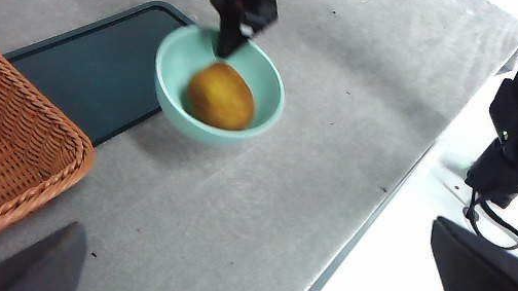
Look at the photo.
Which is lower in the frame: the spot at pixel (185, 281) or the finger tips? The spot at pixel (185, 281).
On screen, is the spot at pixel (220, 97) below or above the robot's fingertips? Above.
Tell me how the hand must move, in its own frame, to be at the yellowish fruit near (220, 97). 4.2 cm to the left, 7.3 cm down, 34.9 cm forward.
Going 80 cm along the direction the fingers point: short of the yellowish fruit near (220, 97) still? no
